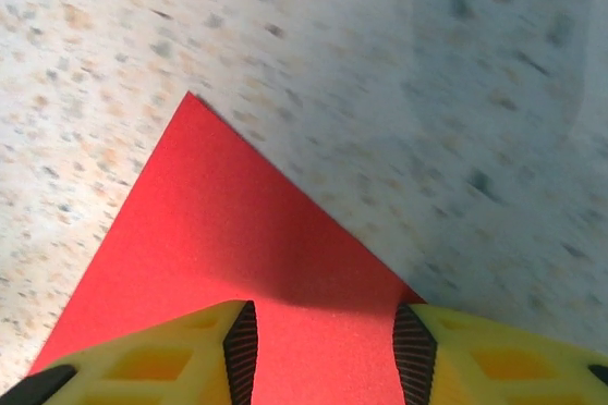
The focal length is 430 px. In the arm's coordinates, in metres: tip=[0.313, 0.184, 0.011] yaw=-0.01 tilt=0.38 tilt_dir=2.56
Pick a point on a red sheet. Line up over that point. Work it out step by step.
Red sheet: pixel (213, 229)
Where the gripper would land: (335, 309)
Gap right in the image ≈ -0.031 m
Gap up in the image ≈ 0.016 m
Image right, in the arm's axes = (cos(yaw), sin(yaw)) = (cos(-0.01), sin(-0.01)) = (1.000, -0.010)
Image up, in the arm's axes = (-sin(yaw), cos(yaw)) = (0.010, 1.000)
Move = gap right × image right + gap up × image up = -0.031 × (1.000, -0.010) + 0.016 × (0.010, 1.000) = (-0.031, 0.016) m
New position = tip + move = (0.313, 0.184) + (-0.031, 0.016) = (0.282, 0.200) m
Length of the move = √((-0.031)² + 0.016²) = 0.035 m
Lined up to begin with (within 0.02 m)? 0.035 ≥ 0.02, so no
